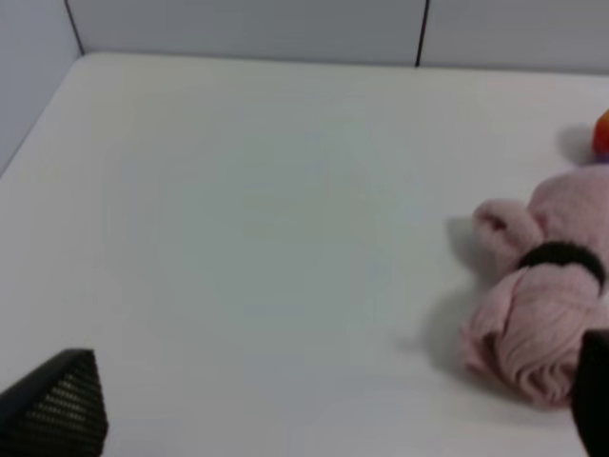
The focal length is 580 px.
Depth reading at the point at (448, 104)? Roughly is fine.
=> About 623 mm.
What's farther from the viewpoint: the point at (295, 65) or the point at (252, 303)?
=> The point at (295, 65).
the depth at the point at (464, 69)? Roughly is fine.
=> About 670 mm.
